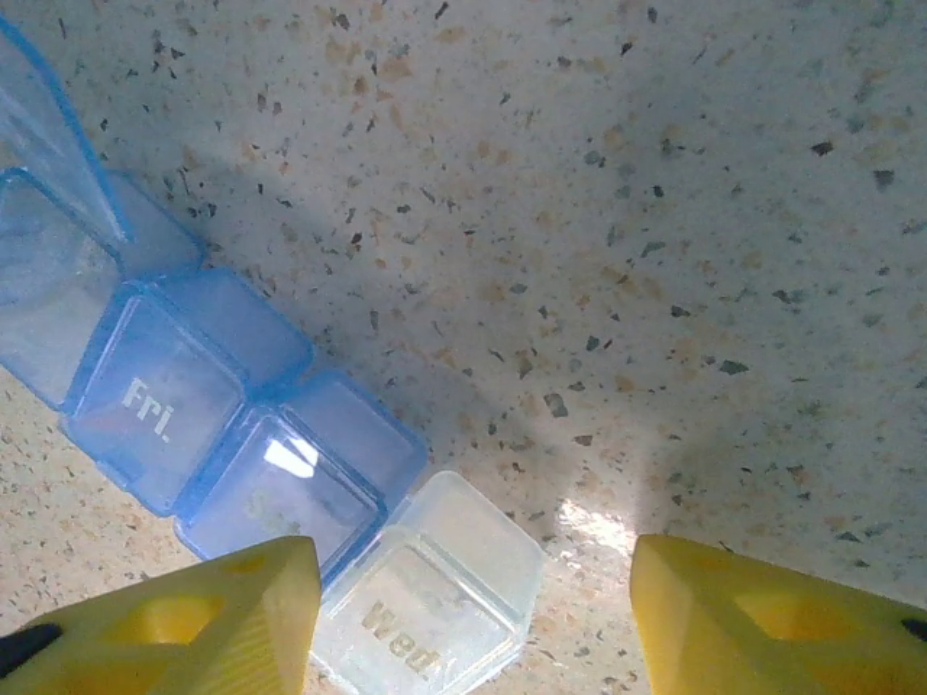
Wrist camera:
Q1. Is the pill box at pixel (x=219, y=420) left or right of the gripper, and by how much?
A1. left by 4.1 centimeters

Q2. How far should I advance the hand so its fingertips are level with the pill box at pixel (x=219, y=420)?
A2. 0.9 centimeters

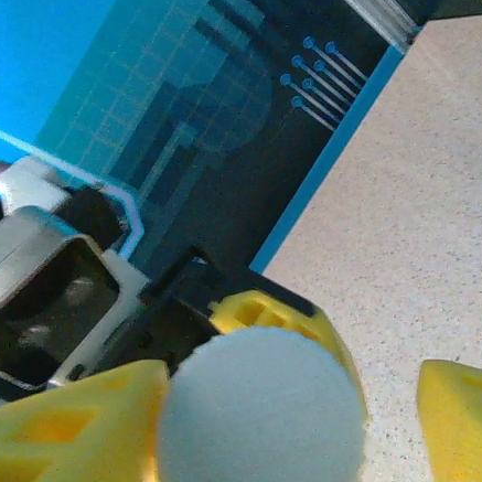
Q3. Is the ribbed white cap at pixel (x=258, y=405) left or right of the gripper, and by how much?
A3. left by 0.7 centimeters

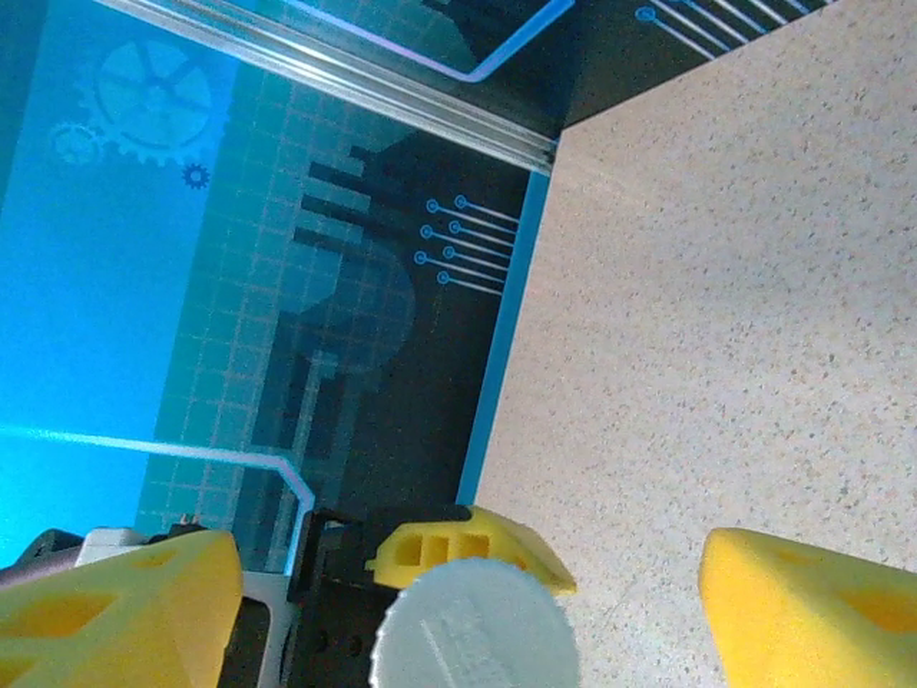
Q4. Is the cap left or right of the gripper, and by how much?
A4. right by 0.2 centimeters

